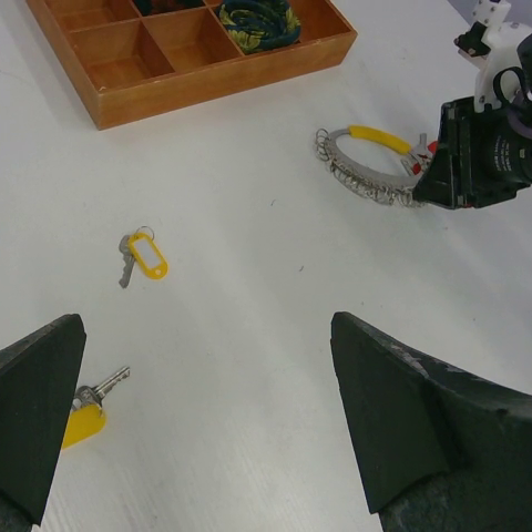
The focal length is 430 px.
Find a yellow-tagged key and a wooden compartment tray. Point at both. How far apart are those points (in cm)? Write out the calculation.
Yellow-tagged key: pixel (142, 246), depth ≈ 39.5 cm
Wooden compartment tray: pixel (134, 67), depth ≈ 48.4 cm
Difference across the image ≈ 20.7 cm
Depth difference = 48.4 - 39.5 = 8.9 cm
Straight-line distance = √(difference across the image² + depth difference²) = √(20.7² + 8.9²) = 22.5 cm
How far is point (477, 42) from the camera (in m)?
0.361
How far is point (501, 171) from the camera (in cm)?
36.8
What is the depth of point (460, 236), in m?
0.493
